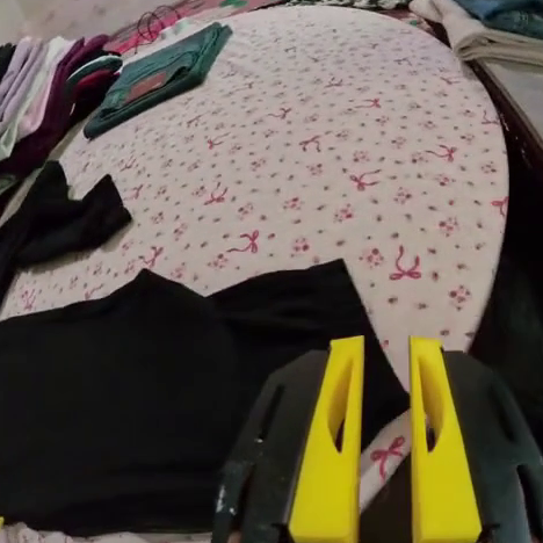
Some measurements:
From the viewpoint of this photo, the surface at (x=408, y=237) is 24.5 cm away.
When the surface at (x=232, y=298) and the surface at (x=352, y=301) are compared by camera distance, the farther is the surface at (x=232, y=298).
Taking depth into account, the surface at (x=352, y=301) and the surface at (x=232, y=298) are 9.5 cm apart.
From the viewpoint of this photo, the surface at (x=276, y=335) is 23.1 cm away.
